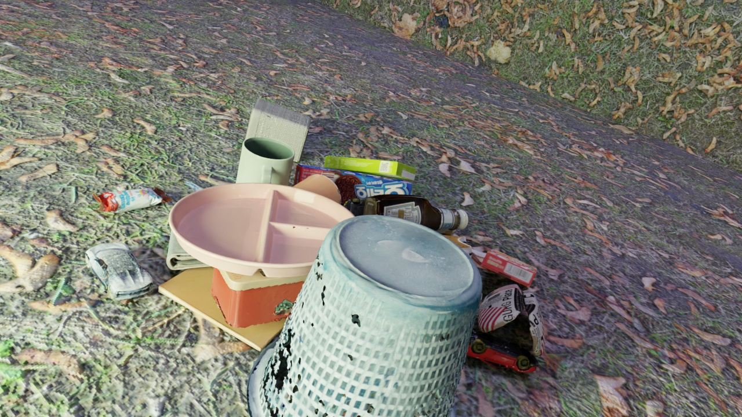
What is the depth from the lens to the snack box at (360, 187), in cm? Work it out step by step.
Opposite edges: (294, 176), (411, 194)
Physical size parallel to the image plane ≈ 21.0 cm
Size in pixels = √((411 - 294)² + (194 - 176)²) = 118 px
Focal length ≈ 530 px
Distance = focal length · physical size / size in pixels = 530 · 21.0 / 118 = 94.3 cm
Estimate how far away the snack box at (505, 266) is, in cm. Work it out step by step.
Opposite edges: (484, 256), (533, 278)
Physical size parallel to the image plane ≈ 8.4 cm
Size in pixels = √((533 - 484)² + (278 - 256)²) = 54 px
Distance = focal length · physical size / size in pixels = 530 · 8.4 / 54 = 82.4 cm
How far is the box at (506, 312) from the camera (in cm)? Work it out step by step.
Opposite edges: (485, 297), (539, 356)
Physical size parallel to the image plane ≈ 10.9 cm
Size in pixels = √((539 - 485)² + (356 - 297)²) = 80 px
Distance = focal length · physical size / size in pixels = 530 · 10.9 / 80 = 72.2 cm
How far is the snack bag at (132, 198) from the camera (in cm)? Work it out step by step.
Opposite edges: (99, 205), (171, 198)
Physical size parallel to the image plane ≈ 10.4 cm
Size in pixels = √((171 - 99)² + (205 - 198)²) = 72 px
Distance = focal length · physical size / size in pixels = 530 · 10.4 / 72 = 76.6 cm
